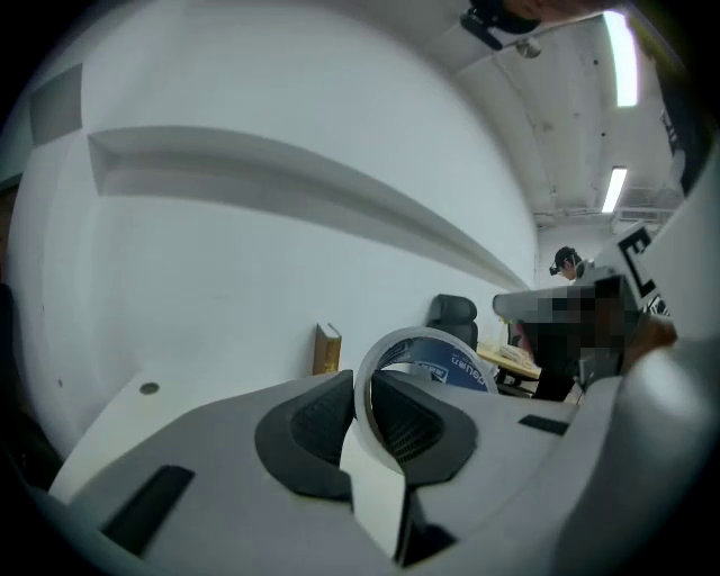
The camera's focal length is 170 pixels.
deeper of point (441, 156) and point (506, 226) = point (506, 226)
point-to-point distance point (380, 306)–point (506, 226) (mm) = 1490
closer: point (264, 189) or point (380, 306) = point (264, 189)
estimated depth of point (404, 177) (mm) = 549
